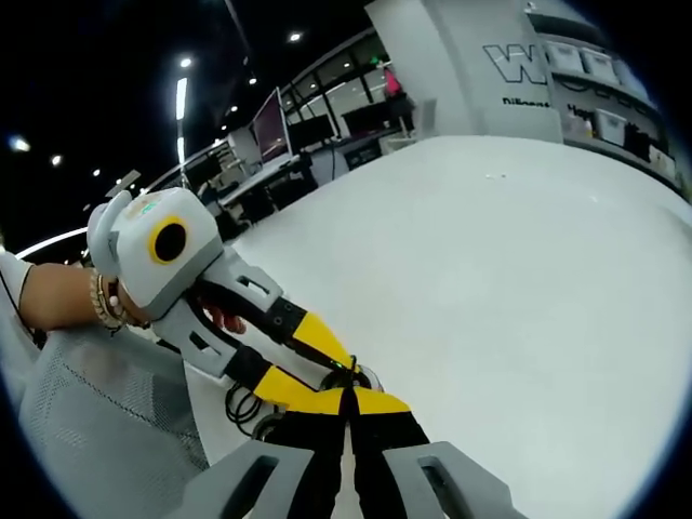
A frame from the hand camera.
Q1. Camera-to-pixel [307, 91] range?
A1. 3.26m.

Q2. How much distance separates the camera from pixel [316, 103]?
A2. 3.37m.

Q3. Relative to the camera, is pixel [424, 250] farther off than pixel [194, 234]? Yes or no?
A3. Yes.

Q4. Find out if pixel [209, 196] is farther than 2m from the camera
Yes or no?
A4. Yes.

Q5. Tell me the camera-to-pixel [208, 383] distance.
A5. 0.19m.

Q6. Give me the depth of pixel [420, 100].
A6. 1.63m.

